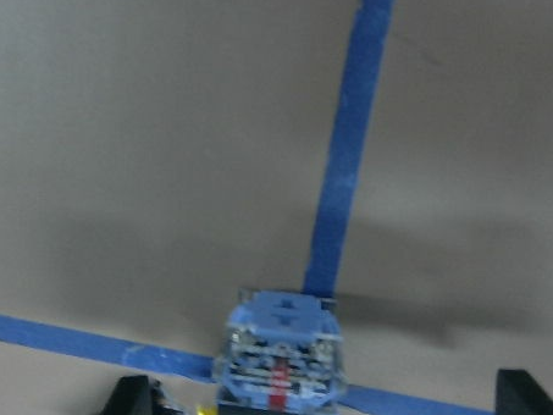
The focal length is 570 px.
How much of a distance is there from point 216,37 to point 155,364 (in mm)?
109

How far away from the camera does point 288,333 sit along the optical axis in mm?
155

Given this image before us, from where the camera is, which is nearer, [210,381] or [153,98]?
[153,98]

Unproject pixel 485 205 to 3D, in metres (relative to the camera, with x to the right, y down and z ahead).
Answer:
(0.063, -0.001, 0.170)

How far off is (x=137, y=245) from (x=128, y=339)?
0.110 feet

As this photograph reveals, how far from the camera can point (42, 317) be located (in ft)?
0.63

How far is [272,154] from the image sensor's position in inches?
6.71

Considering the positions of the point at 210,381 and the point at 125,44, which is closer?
the point at 125,44

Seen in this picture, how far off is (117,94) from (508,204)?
0.399 ft

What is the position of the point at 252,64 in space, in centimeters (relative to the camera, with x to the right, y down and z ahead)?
(-0.7, -4.2, 16.4)

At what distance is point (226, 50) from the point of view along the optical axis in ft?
0.54

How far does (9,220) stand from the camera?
0.18 meters

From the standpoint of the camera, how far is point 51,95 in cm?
17.0

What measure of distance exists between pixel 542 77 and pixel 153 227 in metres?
0.12

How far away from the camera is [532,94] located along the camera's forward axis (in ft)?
0.53

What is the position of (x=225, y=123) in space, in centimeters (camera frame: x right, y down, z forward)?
(-1.5, -2.5, 16.9)

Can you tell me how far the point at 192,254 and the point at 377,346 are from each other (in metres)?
0.07

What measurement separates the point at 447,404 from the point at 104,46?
0.16 meters

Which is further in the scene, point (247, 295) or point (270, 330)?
point (247, 295)

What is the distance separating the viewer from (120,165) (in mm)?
175

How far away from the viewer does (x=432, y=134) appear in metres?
0.17
